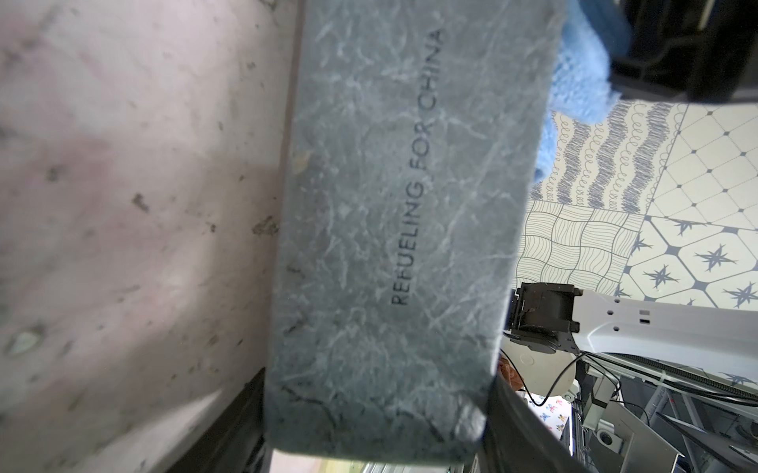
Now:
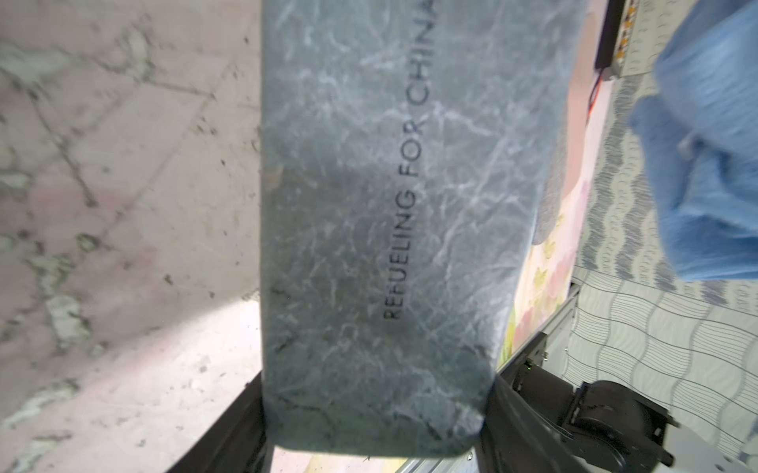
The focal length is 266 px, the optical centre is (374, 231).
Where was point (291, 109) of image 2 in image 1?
moved
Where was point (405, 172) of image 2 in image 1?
moved
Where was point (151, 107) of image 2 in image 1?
out of view
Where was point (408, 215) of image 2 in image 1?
moved
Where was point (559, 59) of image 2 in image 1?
moved
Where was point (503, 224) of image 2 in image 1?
moved
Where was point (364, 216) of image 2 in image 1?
moved
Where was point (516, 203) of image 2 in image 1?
moved
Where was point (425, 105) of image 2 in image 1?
moved
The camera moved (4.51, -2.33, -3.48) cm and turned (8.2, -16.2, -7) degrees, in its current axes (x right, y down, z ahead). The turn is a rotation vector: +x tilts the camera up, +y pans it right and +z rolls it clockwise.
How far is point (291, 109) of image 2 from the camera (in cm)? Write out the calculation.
In image 1: it moved, so can't triangulate
Depth ≈ 5.7 cm
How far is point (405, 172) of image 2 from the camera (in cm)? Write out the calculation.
In image 1: it moved, so can't triangulate
Depth ≈ 6.1 cm
